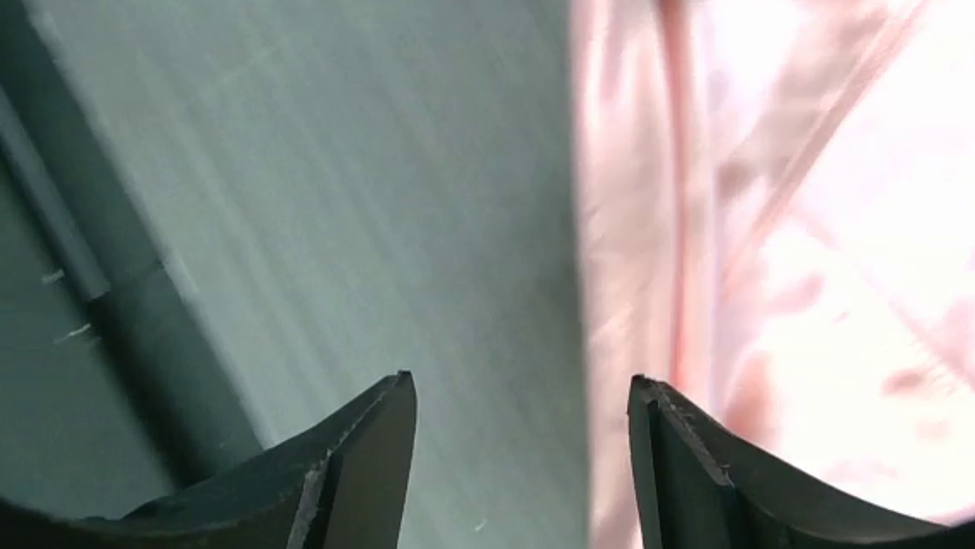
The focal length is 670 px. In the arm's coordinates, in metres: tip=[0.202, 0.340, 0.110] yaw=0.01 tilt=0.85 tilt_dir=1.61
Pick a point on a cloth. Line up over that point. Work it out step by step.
Cloth: at (827, 147)
Spot straight below the gripper: (538, 359)
Gap right in the image ≈ 0.103 m
Gap up in the image ≈ 0.077 m
Image right, in the arm's axes = (cos(yaw), sin(yaw)) = (cos(0.01), sin(0.01)) = (1.000, 0.010)
Image up, in the arm's axes = (-sin(yaw), cos(yaw)) = (-0.010, 1.000)
Move = gap right × image right + gap up × image up = 0.103 × (1.000, 0.010) + 0.077 × (-0.010, 1.000) = (0.102, 0.078) m
Target = tip + move = (0.202, 0.340) + (0.102, 0.078) = (0.304, 0.418) m
Length of the move = √(0.102² + 0.078²) = 0.128 m
Lined up before moving (within 0.02 m)? 0.128 ≥ 0.02, so no
